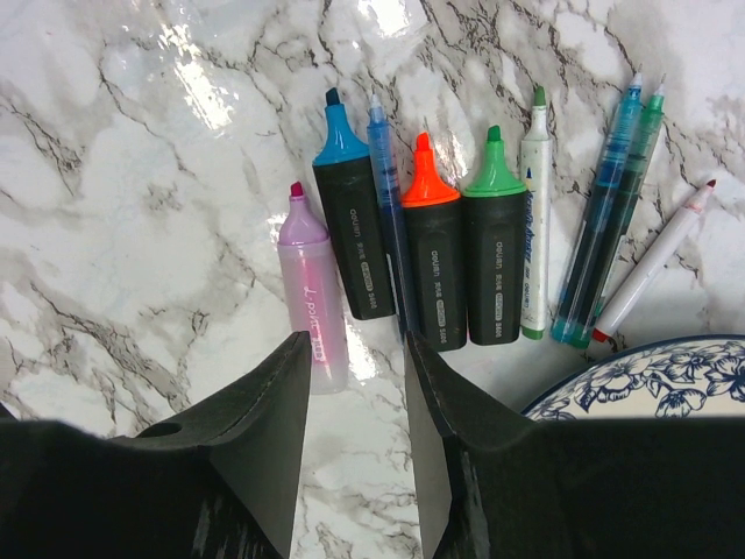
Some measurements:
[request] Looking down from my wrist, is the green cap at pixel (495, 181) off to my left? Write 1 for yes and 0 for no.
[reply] 0
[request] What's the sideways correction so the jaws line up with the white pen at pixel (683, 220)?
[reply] right: 0.143 meters
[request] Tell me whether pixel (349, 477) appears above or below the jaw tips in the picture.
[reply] below
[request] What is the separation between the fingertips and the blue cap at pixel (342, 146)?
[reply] around 0.079 meters
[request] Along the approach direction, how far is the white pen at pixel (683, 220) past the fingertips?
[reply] around 0.068 meters
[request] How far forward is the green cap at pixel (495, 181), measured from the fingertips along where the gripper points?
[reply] around 0.069 meters
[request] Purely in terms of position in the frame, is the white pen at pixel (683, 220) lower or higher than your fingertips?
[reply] higher
